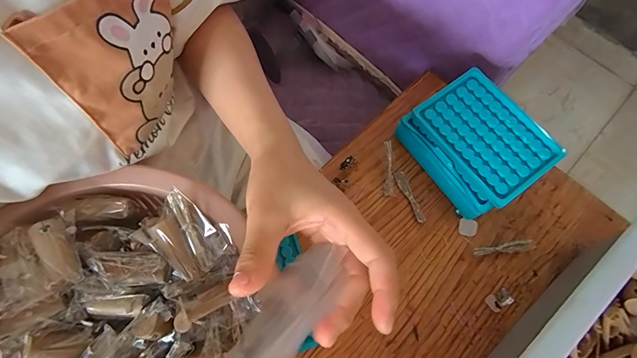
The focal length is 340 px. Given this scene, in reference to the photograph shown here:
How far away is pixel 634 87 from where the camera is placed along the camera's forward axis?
1.194 m

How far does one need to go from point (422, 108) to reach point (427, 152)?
49 mm

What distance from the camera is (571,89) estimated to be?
1.128 meters

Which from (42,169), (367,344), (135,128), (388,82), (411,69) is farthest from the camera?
(388,82)

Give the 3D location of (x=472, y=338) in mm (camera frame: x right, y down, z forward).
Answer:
(156, 162, 348)

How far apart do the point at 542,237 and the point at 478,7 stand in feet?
0.878

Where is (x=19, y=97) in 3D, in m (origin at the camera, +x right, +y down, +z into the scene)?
(-0.168, -0.046, 0.193)

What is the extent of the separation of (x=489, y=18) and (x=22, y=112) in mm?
431

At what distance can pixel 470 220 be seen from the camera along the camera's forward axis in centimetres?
38.4

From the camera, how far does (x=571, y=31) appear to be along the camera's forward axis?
1.212 metres

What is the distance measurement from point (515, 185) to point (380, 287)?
9.69 inches

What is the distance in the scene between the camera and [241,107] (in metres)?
0.259

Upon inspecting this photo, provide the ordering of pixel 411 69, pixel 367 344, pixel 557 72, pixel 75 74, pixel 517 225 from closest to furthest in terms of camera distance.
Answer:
pixel 75 74 < pixel 367 344 < pixel 517 225 < pixel 411 69 < pixel 557 72

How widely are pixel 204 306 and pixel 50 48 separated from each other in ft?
0.642

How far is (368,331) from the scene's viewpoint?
0.347m

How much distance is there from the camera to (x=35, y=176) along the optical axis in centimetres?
22.4

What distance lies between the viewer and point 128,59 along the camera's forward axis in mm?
220

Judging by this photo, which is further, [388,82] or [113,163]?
[388,82]

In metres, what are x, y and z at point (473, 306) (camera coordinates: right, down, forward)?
(0.162, 0.133, 0.358)

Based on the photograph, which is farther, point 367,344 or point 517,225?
point 517,225

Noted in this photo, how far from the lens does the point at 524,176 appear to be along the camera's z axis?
1.143 ft

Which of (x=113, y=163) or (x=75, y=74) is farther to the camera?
(x=113, y=163)

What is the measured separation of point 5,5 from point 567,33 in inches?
60.33
